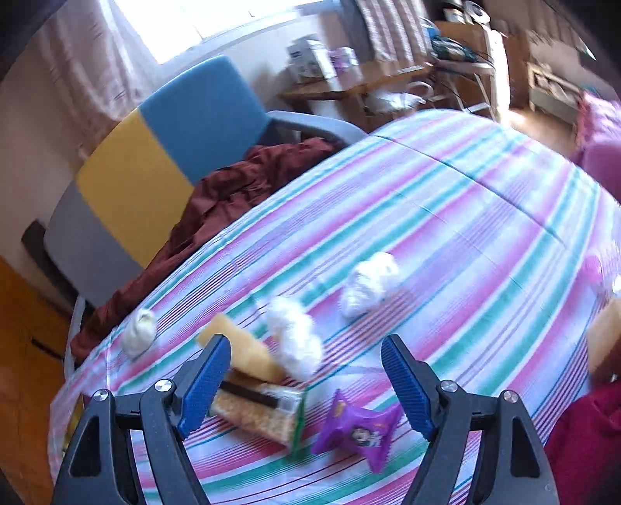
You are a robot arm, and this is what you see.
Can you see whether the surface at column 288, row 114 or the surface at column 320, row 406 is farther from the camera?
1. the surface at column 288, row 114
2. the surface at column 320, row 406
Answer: 1
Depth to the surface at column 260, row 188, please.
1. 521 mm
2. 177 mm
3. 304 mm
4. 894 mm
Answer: 1
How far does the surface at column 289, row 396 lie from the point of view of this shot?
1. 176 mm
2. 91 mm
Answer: 1
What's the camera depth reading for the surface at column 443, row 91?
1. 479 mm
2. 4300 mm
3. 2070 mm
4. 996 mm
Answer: 4
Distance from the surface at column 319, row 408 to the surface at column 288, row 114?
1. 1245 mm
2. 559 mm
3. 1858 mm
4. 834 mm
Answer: 4
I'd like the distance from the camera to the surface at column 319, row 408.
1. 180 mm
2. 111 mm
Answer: 1
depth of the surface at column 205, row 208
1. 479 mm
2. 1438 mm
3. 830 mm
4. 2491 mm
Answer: 1
